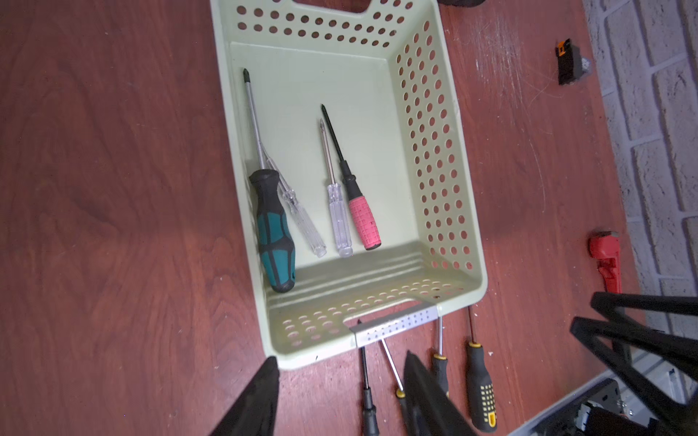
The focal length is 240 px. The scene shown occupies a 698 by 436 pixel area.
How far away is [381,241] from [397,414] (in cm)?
18.4

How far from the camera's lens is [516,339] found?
0.35 metres

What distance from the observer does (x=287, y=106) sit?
0.872 feet

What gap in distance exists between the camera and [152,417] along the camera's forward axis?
204mm

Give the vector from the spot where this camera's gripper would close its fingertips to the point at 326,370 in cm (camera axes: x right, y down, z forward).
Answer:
(-2.0, 9.6, 16.0)

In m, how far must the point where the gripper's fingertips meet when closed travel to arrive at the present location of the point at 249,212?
0.11

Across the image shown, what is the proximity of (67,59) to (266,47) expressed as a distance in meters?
0.17

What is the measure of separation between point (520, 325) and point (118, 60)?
21.88 inches

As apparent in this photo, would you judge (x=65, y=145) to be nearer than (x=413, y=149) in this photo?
Yes

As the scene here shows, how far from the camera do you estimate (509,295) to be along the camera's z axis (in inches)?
13.94

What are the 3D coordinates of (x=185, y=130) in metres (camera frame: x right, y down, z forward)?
(-0.152, -0.080, 0.233)

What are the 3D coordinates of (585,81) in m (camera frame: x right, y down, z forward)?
(0.480, -0.262, 0.488)

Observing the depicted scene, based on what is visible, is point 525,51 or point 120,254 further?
point 525,51

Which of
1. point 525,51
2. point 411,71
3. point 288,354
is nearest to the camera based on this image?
point 288,354

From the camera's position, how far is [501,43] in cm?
40.6

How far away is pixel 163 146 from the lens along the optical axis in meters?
0.23

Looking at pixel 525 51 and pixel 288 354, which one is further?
pixel 525 51

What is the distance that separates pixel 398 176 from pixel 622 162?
0.54 m

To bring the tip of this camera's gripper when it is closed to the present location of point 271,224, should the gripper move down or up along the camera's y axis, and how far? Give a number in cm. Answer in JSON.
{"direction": "up", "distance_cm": 4.7}

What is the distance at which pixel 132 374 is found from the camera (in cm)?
20.2

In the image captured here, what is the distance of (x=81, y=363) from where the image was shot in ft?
0.63

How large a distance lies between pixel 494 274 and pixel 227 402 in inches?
13.93

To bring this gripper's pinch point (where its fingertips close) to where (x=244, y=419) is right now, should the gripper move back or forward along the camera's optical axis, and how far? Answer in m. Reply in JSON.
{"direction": "back", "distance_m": 0.032}

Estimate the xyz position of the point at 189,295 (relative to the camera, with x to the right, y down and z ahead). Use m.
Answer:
(-0.141, 0.063, 0.220)

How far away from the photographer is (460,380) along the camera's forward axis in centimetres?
31.1

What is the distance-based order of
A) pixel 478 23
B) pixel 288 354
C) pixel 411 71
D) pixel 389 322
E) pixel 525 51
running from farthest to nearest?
pixel 525 51 > pixel 478 23 > pixel 411 71 > pixel 389 322 > pixel 288 354

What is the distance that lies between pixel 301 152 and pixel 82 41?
0.671 feet
